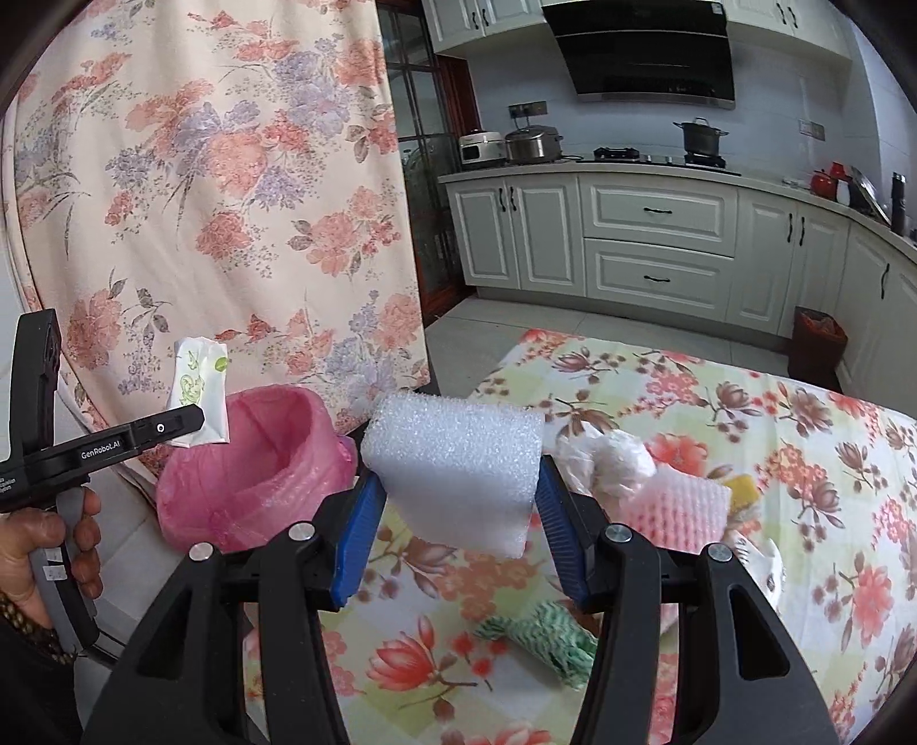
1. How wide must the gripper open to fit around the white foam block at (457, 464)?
5.1 cm
